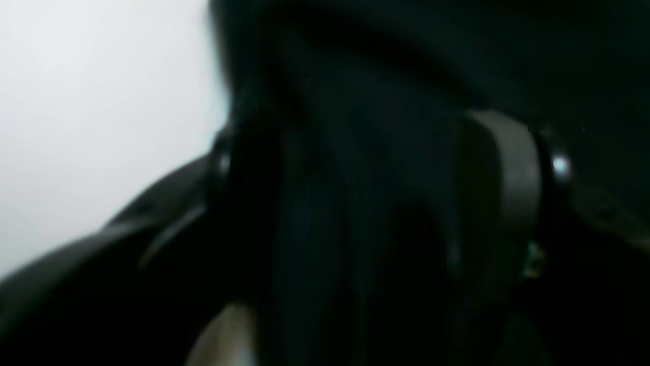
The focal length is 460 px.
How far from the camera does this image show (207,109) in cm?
15.2

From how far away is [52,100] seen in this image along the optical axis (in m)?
0.133

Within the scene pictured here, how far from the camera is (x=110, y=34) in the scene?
5.66 inches

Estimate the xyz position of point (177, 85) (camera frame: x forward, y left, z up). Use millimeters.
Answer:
(149, 45, 31)

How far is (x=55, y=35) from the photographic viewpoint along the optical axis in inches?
5.40

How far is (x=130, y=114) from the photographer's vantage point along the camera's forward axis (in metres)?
0.141

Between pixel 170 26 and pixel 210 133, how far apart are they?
3.7cm

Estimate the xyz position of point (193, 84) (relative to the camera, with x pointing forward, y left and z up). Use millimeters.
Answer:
(151, 41, 31)

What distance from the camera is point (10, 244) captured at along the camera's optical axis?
12.3 centimetres

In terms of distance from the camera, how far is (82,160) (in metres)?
0.134

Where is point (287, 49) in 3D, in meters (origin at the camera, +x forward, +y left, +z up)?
(0.149, 0.012, 0.043)

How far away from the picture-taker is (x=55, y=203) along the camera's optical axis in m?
0.129

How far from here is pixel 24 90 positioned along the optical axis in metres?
0.131

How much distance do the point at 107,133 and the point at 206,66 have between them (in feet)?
0.122

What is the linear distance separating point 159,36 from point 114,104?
0.027m
